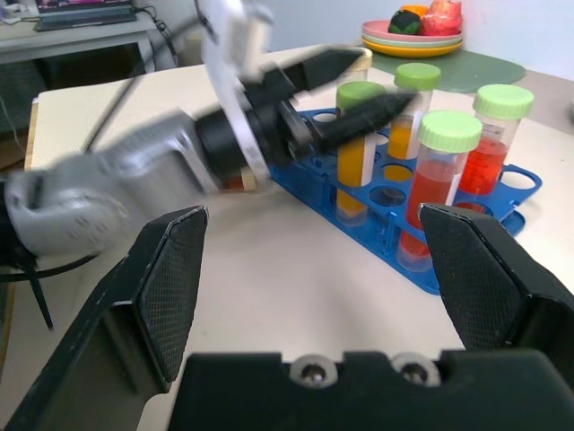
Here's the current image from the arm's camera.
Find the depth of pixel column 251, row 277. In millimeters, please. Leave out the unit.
270

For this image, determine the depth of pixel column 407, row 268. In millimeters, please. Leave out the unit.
254

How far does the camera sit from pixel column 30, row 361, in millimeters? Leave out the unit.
224

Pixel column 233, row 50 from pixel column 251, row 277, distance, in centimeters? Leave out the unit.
15.6

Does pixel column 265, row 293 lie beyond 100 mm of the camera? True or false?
True

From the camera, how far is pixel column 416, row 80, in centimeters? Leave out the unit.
25.6

